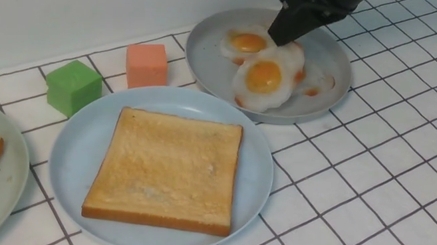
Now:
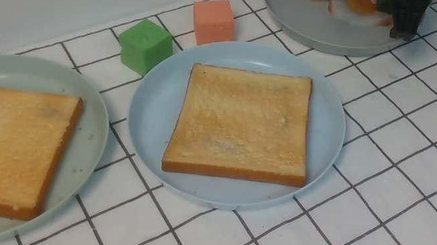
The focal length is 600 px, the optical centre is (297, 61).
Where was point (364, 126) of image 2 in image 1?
[292, 176]
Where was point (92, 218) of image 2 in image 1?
out of view
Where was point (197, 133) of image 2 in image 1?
[122, 178]
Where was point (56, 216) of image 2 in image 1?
out of view
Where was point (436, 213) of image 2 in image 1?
out of view
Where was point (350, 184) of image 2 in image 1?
[275, 235]
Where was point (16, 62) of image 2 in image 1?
out of view
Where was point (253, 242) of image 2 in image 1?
out of view
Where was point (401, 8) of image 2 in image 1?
moved
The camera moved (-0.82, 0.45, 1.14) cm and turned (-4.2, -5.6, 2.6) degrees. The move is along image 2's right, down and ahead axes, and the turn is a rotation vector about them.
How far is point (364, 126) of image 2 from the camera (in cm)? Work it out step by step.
Same point in image 1: (292, 176)
Lens distortion: small
Corrected for the turn = (292, 176) rotated by (4.2, 5.6, -2.6) degrees = (355, 130)
Parallax in x = 355 − 364 = -9 px, too small to triangulate
Estimated depth ≈ 56.2 cm
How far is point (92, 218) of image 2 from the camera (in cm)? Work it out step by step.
Same point in image 1: out of view, so can't triangulate
Estimated depth ≈ 45.6 cm
